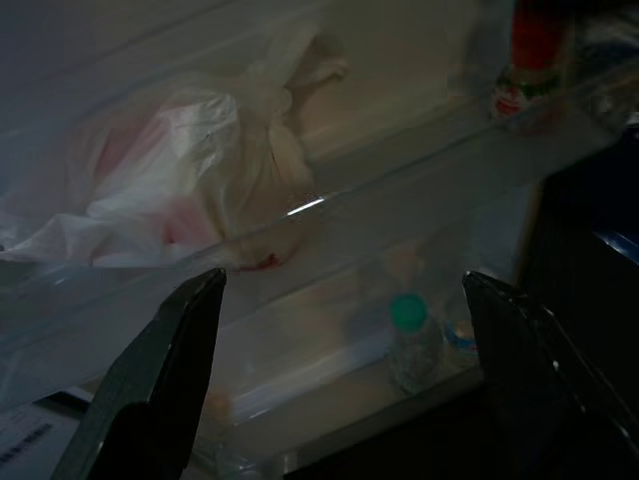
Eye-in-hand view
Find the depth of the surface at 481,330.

approximately 102 millimeters

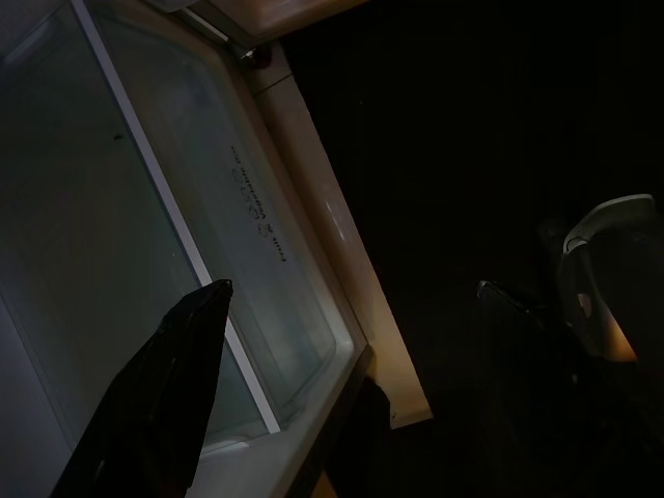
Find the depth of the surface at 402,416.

approximately 680 millimeters

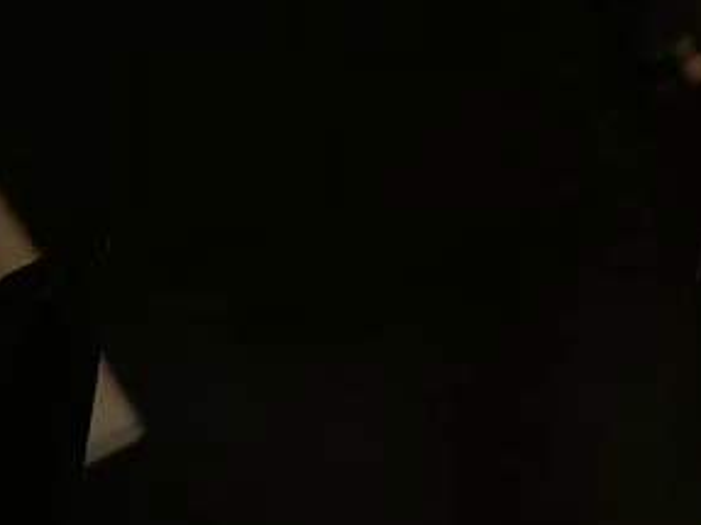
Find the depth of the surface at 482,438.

approximately 835 millimeters

